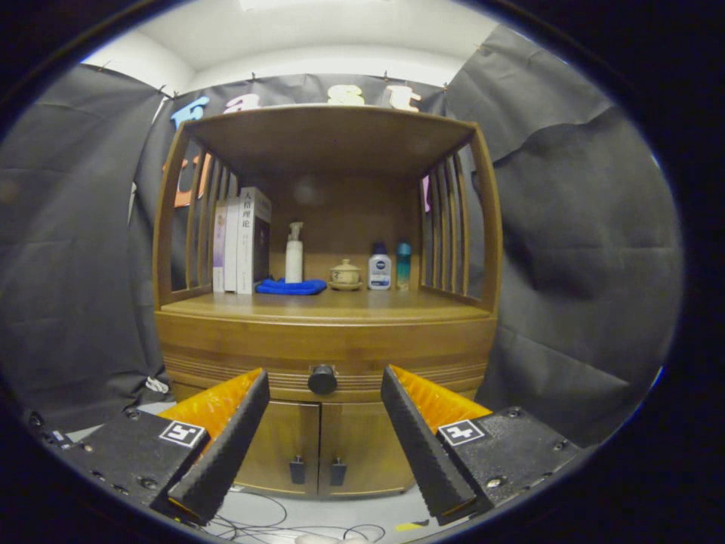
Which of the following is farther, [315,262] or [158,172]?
[158,172]

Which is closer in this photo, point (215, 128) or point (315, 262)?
point (215, 128)

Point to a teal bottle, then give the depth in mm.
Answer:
(403, 266), 654 mm

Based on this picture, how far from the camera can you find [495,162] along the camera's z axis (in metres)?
0.826

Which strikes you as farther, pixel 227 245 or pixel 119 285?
pixel 119 285

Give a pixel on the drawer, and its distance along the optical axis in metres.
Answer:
[325,356], 0.305 metres

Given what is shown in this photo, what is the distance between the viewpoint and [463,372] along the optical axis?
33.1 cm

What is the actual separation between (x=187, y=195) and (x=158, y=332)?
897mm

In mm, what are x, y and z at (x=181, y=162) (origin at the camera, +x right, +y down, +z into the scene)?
(-305, -226, 293)

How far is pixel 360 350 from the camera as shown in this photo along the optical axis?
0.311 meters

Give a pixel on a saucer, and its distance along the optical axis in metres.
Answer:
[345, 275], 0.590 metres

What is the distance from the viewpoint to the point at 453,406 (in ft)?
0.295

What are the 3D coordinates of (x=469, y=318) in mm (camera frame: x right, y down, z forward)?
(166, 79, 341)

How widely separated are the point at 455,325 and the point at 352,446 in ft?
0.933

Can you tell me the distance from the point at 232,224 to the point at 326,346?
363 millimetres

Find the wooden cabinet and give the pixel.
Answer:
(328, 302)

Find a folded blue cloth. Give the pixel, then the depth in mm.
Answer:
(291, 287), 515 mm

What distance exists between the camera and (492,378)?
76.6cm

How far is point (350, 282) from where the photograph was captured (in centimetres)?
59.5

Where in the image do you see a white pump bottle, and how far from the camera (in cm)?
(294,257), 59.9 cm

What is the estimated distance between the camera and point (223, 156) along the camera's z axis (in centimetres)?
44.7

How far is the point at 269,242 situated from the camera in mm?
626

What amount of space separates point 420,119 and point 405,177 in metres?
0.310
